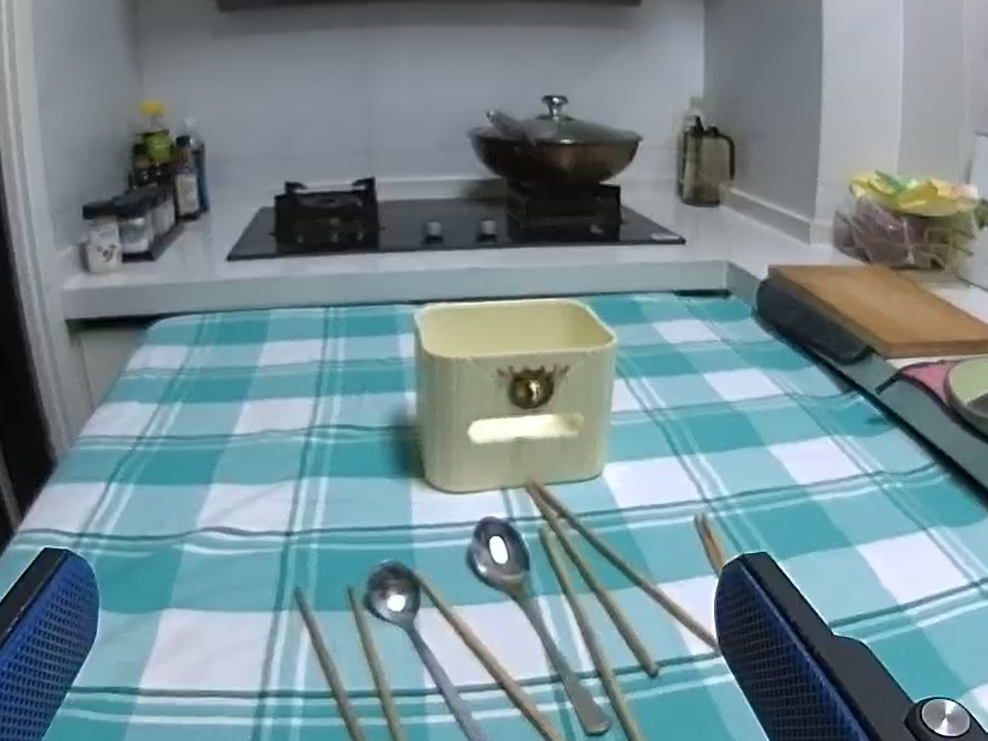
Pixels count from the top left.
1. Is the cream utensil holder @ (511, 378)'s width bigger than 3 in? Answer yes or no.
Yes.
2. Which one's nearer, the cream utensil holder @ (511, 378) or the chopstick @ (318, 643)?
The chopstick, it seems.
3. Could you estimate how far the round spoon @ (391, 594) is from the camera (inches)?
It's 18.5 in away.
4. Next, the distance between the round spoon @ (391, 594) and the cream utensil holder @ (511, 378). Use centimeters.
About 19.6 cm apart.
